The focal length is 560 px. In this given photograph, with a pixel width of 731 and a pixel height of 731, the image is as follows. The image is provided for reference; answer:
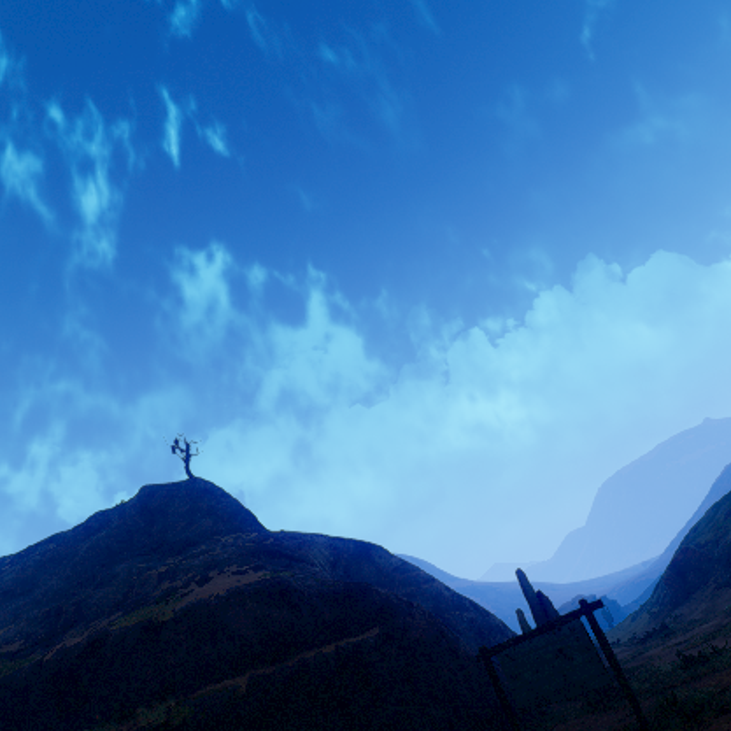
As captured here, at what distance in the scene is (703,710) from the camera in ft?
32.6

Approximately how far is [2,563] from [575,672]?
4474cm

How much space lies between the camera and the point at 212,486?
43801 mm

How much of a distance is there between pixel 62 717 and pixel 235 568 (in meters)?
10.3

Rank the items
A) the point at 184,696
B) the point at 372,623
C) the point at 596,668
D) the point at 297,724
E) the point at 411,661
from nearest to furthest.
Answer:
the point at 596,668, the point at 297,724, the point at 184,696, the point at 411,661, the point at 372,623

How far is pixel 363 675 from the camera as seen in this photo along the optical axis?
51.5 ft

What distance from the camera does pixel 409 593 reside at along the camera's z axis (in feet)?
123

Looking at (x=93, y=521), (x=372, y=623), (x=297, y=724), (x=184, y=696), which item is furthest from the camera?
(x=93, y=521)

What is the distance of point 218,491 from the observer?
4366 centimetres

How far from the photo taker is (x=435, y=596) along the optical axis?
38124mm

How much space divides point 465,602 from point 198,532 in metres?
18.1

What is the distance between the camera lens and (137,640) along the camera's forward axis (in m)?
18.3

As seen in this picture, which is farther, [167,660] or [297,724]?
[167,660]

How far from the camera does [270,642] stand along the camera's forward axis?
58.6ft

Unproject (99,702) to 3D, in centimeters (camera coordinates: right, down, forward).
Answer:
(-746, 937, 1674)

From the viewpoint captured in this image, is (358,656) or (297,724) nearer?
(297,724)

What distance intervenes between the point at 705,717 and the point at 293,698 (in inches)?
350

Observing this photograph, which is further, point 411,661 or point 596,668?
point 411,661

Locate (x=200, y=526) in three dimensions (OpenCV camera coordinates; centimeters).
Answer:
(-1085, 1049, 3829)

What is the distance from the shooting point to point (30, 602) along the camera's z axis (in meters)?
33.2

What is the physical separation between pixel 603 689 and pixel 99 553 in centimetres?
3213

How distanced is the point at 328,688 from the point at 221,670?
3583 millimetres

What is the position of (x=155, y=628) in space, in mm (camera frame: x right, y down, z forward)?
(-6648, 8245, 18660)
